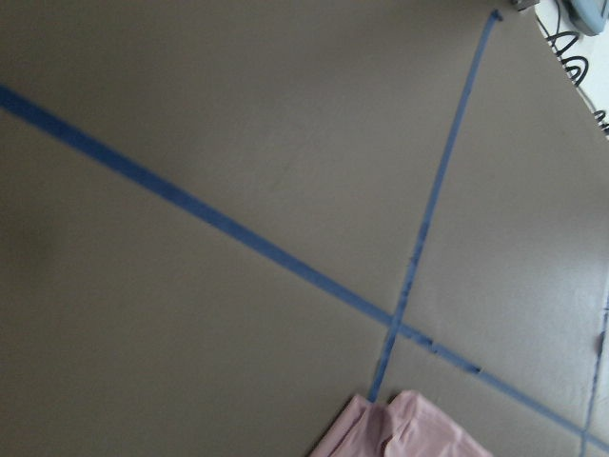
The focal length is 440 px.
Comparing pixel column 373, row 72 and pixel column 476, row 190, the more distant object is pixel column 476, row 190.
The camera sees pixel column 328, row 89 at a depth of 313 millimetres.
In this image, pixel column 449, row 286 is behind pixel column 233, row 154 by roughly 141 millimetres.
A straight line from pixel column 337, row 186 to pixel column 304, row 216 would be 37 millimetres long.
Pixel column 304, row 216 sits 289 millimetres from the camera.
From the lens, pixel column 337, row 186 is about 309 millimetres away.
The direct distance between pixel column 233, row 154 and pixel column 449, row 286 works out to 242 millimetres.
